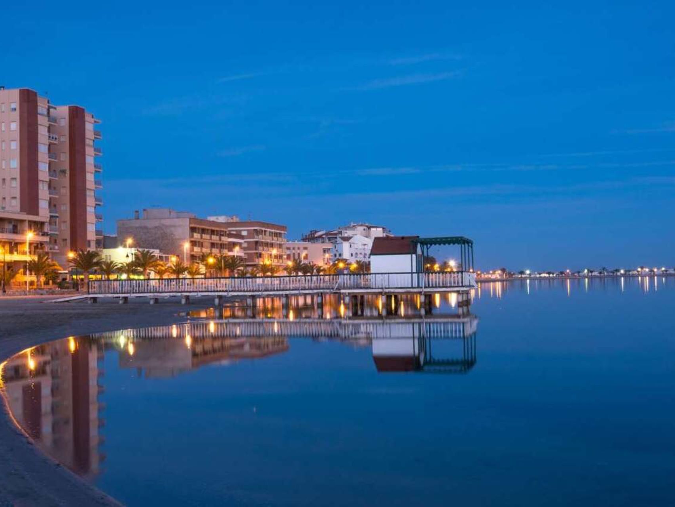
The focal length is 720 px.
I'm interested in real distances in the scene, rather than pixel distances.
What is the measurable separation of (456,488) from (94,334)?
25.9 metres

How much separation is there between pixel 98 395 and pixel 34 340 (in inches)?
550

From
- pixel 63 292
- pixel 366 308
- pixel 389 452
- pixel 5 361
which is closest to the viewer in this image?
pixel 389 452

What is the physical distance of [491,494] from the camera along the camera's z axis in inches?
350

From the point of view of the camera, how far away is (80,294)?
66.5 metres

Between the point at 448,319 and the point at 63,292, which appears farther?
the point at 63,292

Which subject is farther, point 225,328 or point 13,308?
point 13,308

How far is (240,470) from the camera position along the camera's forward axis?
9885 mm

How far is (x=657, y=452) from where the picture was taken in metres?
10.9

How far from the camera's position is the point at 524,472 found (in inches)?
386

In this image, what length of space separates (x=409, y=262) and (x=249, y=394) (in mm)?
34439

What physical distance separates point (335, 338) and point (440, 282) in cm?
1888

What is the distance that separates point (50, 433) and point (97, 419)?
4.68 ft

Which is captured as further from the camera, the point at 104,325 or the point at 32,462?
the point at 104,325

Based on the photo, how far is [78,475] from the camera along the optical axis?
9.40 meters

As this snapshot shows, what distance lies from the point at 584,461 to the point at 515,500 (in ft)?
7.28

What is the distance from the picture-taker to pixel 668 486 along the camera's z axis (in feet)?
30.2

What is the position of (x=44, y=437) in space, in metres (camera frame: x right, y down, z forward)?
(-4.68, 2.93, 11.51)

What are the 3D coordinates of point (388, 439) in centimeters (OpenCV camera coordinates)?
(83, 302, 1172)

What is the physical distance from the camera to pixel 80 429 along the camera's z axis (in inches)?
485

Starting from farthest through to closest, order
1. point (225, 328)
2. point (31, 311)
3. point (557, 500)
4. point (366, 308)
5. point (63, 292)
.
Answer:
1. point (63, 292)
2. point (366, 308)
3. point (31, 311)
4. point (225, 328)
5. point (557, 500)

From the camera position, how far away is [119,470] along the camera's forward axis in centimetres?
983

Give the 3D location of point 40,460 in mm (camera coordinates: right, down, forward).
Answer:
(-4061, 2827, 9844)
